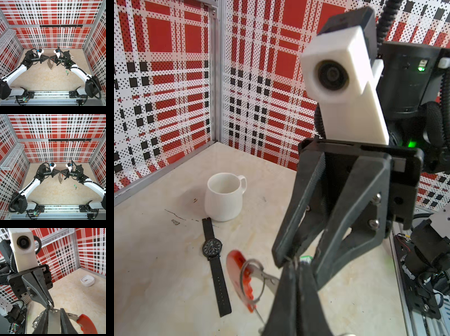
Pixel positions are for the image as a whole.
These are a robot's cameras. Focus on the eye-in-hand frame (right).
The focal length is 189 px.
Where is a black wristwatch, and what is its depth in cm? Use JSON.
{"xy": [213, 250], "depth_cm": 41.7}
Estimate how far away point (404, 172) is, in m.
0.14
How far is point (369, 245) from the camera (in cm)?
13.3
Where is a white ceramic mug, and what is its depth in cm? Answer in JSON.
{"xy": [223, 200], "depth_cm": 45.1}
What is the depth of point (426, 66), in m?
0.16
